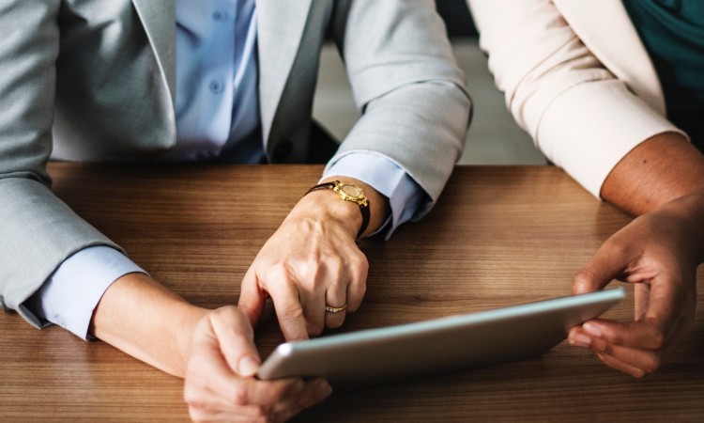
**Question:** Give me the range from the camera to the shirt cuff seen at (80,288). [millimeters] Answer in JSON.
**Answer:** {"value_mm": 786}

**Question:** How long is the tablet computer at its longest point? [millimeters] Answer in JSON.
**Answer:** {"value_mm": 240}

**Question:** Calculate the distance from the shirt cuff seen at (80,288) to the tablet computer seen at (437,341). [millimeters] Answer in JSON.
**Answer:** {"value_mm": 286}

